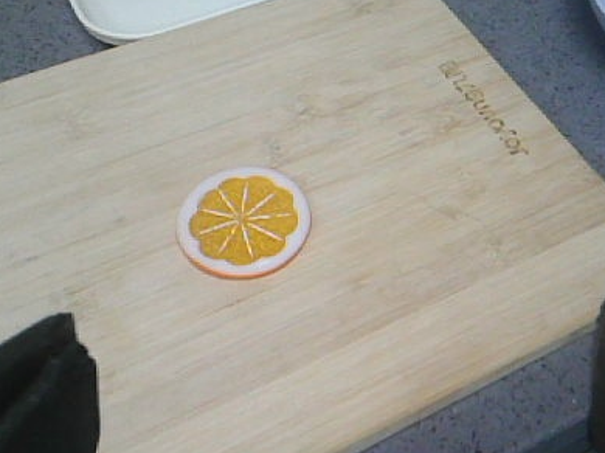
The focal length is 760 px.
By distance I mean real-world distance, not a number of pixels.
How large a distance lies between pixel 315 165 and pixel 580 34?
178mm

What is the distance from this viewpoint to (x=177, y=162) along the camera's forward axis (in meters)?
0.357

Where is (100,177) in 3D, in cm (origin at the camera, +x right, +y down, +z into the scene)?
(-9.1, -2.2, 35.2)

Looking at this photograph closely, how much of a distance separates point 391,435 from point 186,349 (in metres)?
0.086

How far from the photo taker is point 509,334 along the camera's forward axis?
301mm

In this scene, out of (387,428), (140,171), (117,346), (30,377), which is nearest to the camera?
(30,377)

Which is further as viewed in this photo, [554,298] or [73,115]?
[73,115]

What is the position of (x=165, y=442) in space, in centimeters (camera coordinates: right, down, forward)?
(-4.9, 7.8, 28.3)

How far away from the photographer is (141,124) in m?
0.370

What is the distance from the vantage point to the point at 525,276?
31.5cm

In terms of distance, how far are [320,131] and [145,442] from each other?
0.534 feet

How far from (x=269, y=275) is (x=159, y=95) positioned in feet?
0.390

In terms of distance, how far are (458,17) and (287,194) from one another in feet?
0.532

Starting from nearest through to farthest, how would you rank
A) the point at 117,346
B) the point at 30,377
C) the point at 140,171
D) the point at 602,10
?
the point at 30,377
the point at 117,346
the point at 140,171
the point at 602,10

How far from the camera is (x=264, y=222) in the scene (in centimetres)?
33.2

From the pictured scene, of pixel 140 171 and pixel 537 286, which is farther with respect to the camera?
pixel 140 171

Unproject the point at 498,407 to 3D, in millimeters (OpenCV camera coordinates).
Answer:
(77, 71, 294)

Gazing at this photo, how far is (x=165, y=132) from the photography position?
1.206ft

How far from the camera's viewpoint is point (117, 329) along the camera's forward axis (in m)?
0.309

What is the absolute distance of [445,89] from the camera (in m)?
0.377

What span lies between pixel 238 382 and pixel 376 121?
14.6 centimetres

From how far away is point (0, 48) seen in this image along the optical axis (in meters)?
0.424

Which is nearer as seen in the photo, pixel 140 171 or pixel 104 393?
pixel 104 393
